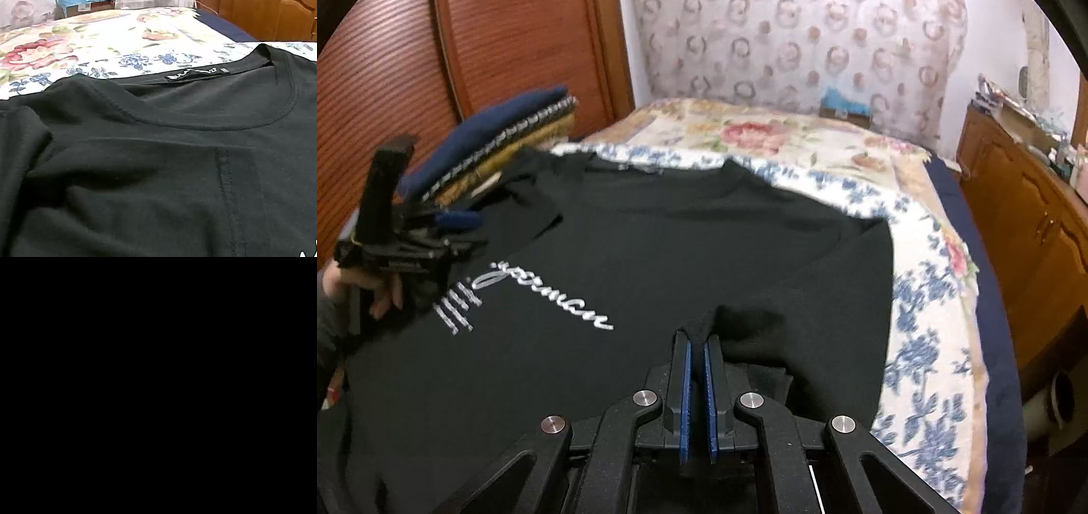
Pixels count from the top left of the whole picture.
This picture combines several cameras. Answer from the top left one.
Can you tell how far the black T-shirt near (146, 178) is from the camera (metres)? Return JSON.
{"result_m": 0.150}
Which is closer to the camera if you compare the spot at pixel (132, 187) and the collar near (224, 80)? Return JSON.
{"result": "spot at pixel (132, 187)"}
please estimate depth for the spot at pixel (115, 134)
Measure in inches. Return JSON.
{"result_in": 7.2}
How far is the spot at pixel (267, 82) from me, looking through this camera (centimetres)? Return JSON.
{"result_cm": 25.5}
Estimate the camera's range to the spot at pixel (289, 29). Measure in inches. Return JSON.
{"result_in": 58.7}
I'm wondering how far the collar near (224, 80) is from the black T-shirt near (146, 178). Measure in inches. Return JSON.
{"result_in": 5.4}
